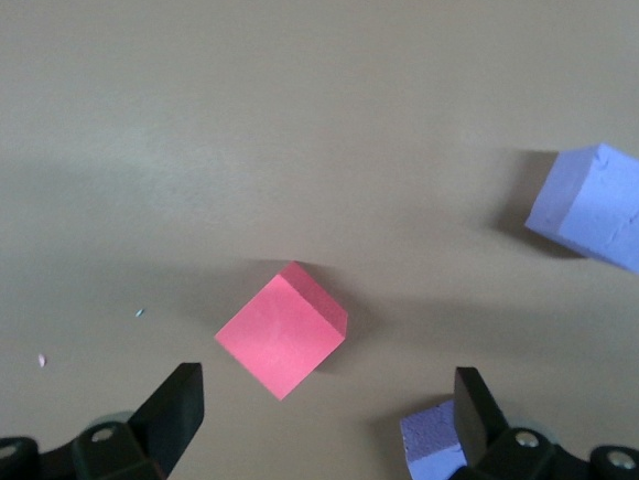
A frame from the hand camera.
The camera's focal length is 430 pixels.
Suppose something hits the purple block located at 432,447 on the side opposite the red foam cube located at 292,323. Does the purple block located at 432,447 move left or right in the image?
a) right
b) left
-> b)
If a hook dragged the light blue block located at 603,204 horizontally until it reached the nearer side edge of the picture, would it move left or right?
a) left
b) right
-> b)
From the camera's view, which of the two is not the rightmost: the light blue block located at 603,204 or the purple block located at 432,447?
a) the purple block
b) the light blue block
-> a)
